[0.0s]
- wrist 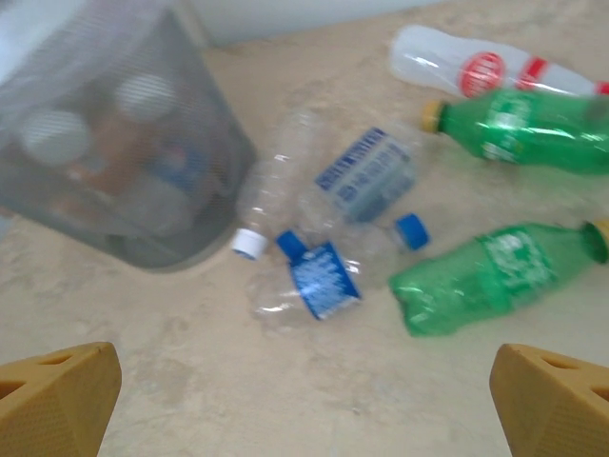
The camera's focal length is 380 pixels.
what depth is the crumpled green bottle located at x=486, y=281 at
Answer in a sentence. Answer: I'd say 0.246 meters.
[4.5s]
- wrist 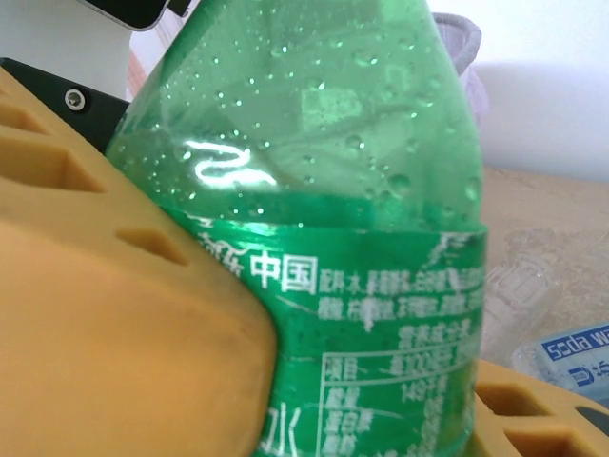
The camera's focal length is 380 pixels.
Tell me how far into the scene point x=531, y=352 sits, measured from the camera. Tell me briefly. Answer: 0.314 meters from the camera.
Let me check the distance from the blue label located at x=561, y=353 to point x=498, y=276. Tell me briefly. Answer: Around 0.091 meters.
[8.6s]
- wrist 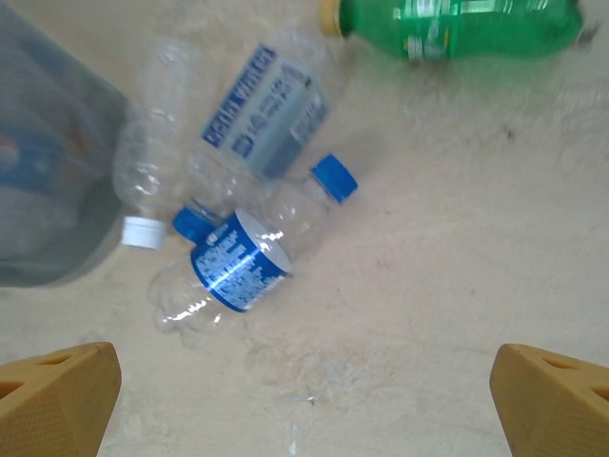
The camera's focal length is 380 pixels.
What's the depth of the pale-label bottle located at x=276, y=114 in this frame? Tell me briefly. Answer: 0.244 meters from the camera.
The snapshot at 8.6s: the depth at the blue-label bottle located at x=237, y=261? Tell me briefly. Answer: Approximately 0.225 meters.
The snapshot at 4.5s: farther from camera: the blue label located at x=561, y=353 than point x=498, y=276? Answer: no
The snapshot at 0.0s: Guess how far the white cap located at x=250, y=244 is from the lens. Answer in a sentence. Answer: The depth is 0.352 meters.
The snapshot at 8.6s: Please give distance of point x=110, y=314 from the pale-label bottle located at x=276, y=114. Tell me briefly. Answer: Around 0.226 meters, point to point.
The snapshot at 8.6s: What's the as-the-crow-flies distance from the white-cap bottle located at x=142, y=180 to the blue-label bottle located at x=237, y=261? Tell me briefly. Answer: Straight line: 0.110 meters.
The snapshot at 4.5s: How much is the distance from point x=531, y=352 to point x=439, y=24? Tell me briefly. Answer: Approximately 0.300 meters.
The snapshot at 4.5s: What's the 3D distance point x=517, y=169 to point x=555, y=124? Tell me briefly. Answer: About 0.086 meters apart.
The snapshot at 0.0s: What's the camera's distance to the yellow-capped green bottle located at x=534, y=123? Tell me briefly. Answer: About 0.292 meters.
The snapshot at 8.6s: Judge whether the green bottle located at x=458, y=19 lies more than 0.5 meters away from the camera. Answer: no
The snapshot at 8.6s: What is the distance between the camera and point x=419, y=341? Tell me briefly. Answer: 0.236 meters, roughly.
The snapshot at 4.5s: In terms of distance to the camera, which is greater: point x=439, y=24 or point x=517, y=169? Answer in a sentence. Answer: Point x=517, y=169 is the more distant one.
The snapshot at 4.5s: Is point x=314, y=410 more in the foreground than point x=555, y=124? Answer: yes
